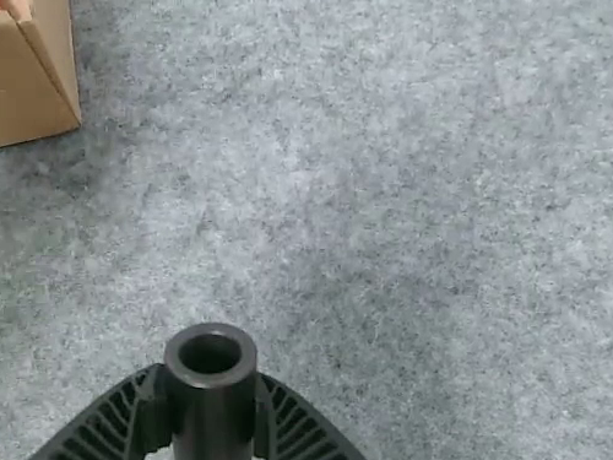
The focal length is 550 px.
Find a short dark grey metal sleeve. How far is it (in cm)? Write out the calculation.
Location: (211, 356)
Opposite edges: (169, 407), (254, 407)
Size in pixels = 254 - 169 = 85 px
Physical size ≈ 1.8 cm
Depth = focal length × physical size / size in pixels = 550 × 1.8 / 85 = 11.6 cm
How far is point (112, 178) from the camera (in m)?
0.253
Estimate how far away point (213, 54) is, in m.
0.270
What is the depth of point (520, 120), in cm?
24.7
